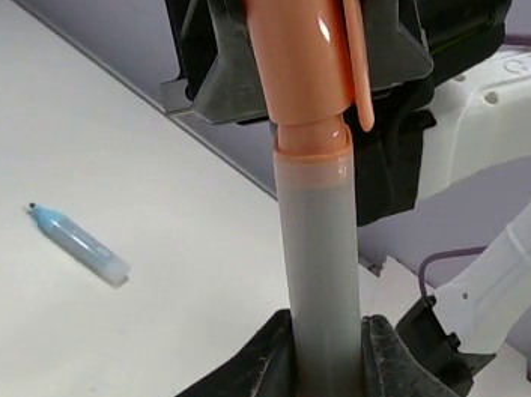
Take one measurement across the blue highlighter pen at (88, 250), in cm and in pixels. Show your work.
Real size ≈ 10.7 cm
Opposite edges: (29, 205), (125, 279)
Apparent size = √((125 − 29)² + (279 − 205)²) = 121 px
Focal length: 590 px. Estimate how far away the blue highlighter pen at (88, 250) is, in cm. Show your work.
Distance = focal length × real size / apparent size = 590 × 10.7 / 121 = 52.2 cm
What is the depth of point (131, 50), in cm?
80.8
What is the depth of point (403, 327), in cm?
56.4
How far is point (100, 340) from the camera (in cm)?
47.4
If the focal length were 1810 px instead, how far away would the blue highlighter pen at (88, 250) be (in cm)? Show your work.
Distance = focal length × real size / apparent size = 1810 × 10.7 / 121 = 160.1 cm
